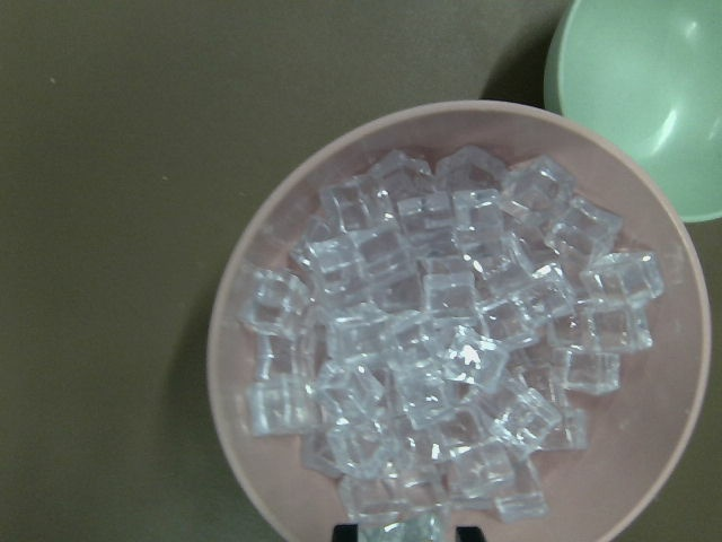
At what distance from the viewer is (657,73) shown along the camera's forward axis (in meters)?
0.287

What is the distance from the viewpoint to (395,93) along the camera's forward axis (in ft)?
0.912

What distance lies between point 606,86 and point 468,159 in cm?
11.3

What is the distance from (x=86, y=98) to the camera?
0.262 meters

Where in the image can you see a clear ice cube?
(405, 518)

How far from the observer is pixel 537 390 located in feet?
0.858

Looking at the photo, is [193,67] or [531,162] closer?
[531,162]

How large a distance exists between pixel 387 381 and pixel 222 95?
16.6cm

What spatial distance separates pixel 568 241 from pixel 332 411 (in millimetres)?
131

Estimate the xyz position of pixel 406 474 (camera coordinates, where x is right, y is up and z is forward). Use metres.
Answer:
(0.021, -0.096, 0.244)

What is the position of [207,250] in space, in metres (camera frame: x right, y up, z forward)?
(-0.083, 0.010, 0.280)

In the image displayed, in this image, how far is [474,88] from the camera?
282 millimetres

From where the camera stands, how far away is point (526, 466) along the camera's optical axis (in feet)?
0.811

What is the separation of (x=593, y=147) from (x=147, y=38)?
217 mm

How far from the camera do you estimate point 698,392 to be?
0.703ft

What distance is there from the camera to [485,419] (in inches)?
9.69

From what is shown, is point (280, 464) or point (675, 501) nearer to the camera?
point (280, 464)

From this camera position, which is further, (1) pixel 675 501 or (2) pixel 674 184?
(1) pixel 675 501
